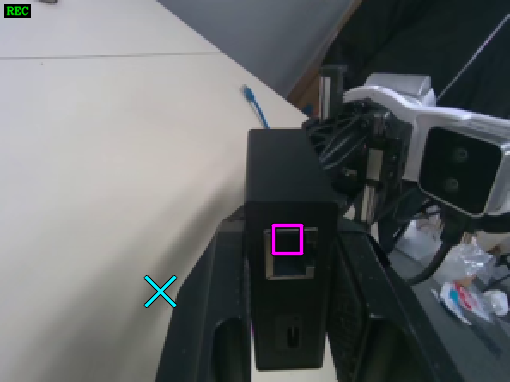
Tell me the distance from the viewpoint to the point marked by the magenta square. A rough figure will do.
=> 73 mm.
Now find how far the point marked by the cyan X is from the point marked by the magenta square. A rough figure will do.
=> 134 mm.
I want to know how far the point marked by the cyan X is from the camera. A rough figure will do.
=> 181 mm.
